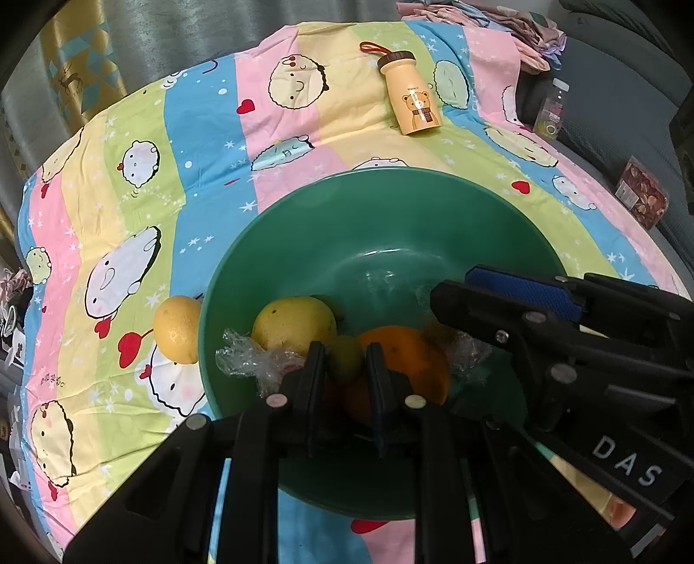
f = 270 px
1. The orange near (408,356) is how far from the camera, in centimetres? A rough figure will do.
13
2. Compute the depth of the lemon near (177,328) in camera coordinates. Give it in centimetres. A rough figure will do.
17
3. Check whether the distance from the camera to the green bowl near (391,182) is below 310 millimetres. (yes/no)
yes
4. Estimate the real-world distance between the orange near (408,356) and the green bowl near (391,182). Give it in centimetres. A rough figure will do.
12
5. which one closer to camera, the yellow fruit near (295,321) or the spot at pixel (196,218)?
yellow fruit near (295,321)
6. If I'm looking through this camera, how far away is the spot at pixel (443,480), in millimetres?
46
